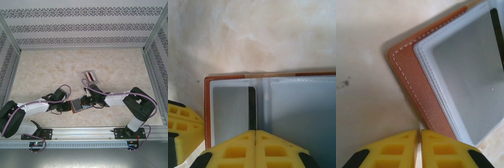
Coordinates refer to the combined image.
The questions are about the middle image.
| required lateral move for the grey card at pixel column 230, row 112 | left |
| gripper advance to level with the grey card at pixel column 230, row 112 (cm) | 2.6 |
